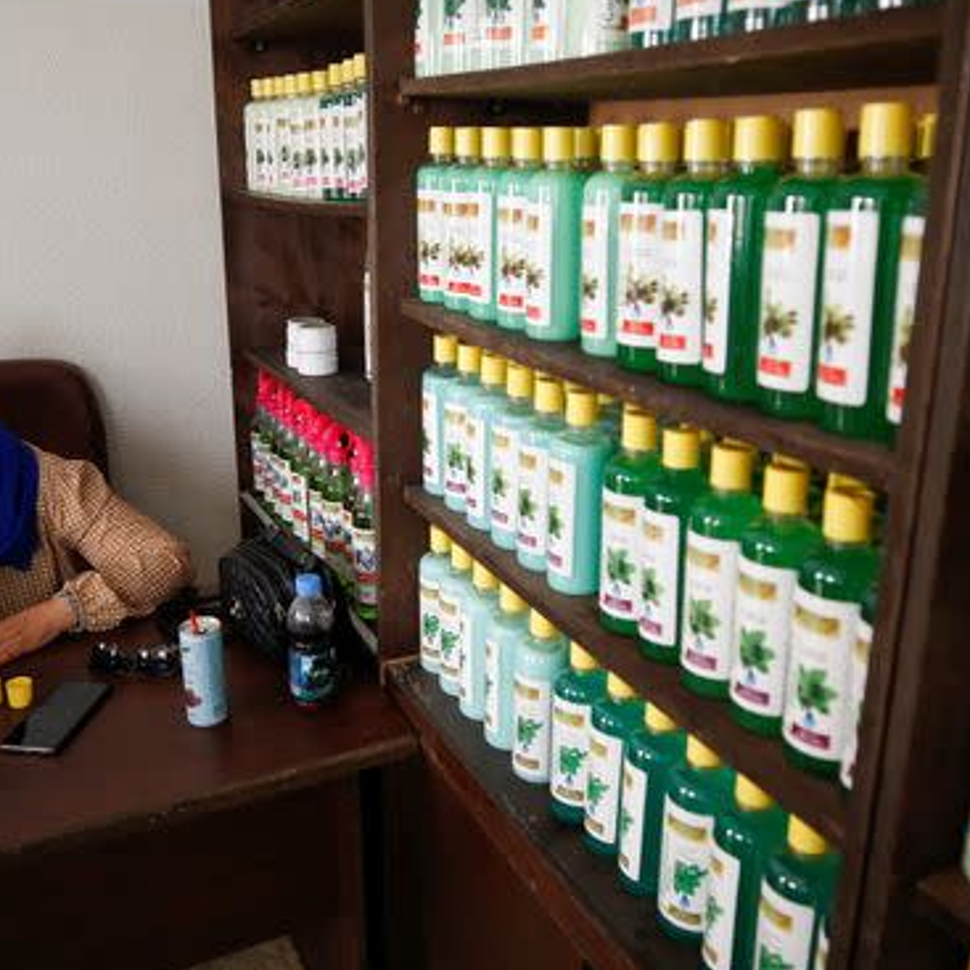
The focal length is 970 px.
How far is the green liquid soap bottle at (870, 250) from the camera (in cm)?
79.2
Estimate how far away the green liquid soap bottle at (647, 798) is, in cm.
114.9
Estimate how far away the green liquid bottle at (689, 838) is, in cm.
107.1
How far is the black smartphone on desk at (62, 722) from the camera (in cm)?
157.5
